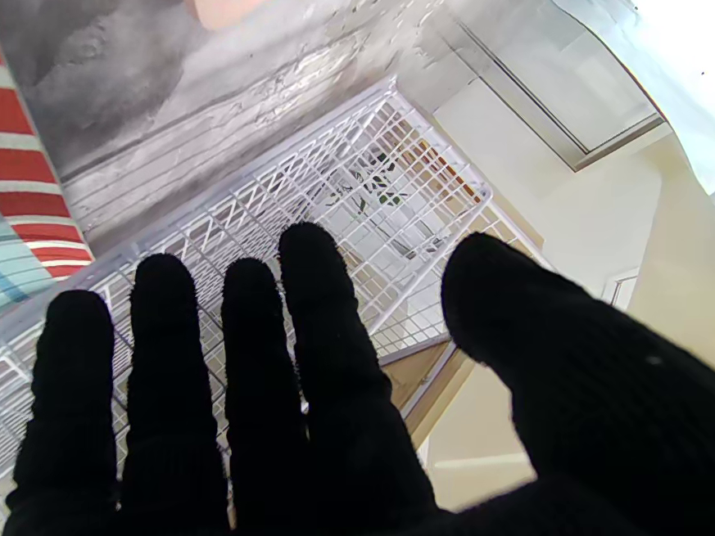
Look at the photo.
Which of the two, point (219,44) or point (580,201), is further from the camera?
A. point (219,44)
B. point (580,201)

B

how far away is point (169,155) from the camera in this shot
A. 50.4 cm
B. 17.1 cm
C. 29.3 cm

B

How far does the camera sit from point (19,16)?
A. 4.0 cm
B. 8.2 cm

B

